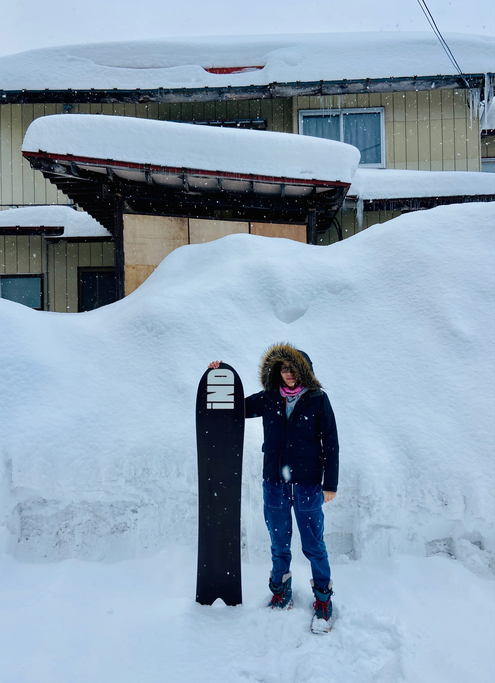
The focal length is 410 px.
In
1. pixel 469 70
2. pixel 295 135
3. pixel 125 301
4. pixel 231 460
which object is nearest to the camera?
pixel 231 460

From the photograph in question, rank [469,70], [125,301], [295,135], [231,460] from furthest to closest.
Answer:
[469,70] > [295,135] > [125,301] > [231,460]

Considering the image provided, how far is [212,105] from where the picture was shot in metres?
10.7

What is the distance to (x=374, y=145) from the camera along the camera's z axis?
10.4 m

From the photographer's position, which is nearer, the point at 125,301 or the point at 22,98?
the point at 125,301

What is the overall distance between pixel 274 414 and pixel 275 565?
931 mm

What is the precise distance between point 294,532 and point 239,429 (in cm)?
100

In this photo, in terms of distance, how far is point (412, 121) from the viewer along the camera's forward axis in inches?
402

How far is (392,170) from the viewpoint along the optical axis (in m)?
9.78

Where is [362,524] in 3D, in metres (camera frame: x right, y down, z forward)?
(0.83, 1.31, 2.96)

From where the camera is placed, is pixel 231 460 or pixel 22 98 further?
pixel 22 98

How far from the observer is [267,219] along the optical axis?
8.30 metres

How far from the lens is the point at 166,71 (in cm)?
1072

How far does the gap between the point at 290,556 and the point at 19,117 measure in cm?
1265

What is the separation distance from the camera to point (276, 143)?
683cm

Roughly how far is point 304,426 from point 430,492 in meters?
1.27

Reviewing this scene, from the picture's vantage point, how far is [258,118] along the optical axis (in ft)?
34.3

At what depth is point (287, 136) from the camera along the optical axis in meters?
6.94

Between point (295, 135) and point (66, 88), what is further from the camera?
point (66, 88)

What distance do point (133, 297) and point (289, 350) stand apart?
378 cm

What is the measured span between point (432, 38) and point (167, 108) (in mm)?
7247

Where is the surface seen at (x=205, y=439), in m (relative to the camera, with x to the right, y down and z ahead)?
(-0.28, 0.64, 2.72)

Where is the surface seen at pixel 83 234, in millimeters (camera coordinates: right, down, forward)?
(-4105, -2672, 10328)
